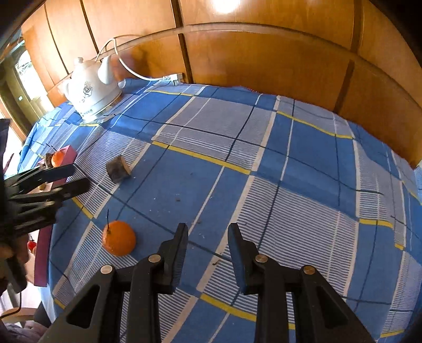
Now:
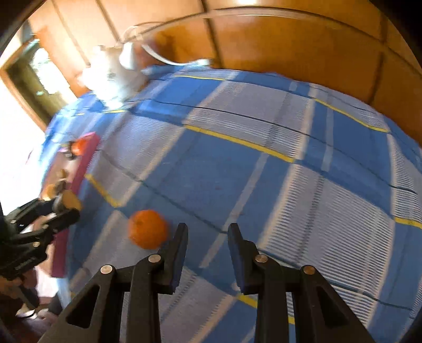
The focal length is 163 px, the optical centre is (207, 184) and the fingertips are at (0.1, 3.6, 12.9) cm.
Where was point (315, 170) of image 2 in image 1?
[272, 180]
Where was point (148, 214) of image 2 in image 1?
[120, 225]
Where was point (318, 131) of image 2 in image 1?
[278, 143]
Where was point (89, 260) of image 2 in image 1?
[69, 268]
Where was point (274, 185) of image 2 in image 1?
[231, 196]
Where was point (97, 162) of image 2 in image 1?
[73, 175]
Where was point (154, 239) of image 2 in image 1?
[126, 248]
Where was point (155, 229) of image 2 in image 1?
[127, 239]
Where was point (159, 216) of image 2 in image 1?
[130, 227]
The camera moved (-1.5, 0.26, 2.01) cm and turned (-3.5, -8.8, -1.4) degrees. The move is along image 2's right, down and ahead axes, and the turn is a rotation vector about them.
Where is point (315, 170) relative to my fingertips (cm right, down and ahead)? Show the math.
Match in image 1: (272, 180)
Lens distortion: too large to triangulate
Depth ≈ 15.8 cm
Right of the camera ≈ 12.5 cm
Down from the camera ≈ -1.6 cm
From the fingertips = (right, down, depth) - fingertips = (12.5, -1.6, 15.8) - (0.1, 3.6, 12.9) = (12.4, -5.2, 2.9) cm
Between the fingers? no
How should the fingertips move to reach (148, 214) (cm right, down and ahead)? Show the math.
Match in image 1: (120, 225)
Lens distortion: too large to triangulate
Depth ≈ 15.1 cm
Right of the camera ≈ -5.8 cm
Down from the camera ≈ 3.0 cm
From the fingertips = (right, down, depth) - fingertips = (-5.8, 3.0, 15.1) - (0.1, 3.6, 12.9) = (-5.9, -0.6, 2.2) cm
Between the fingers? no
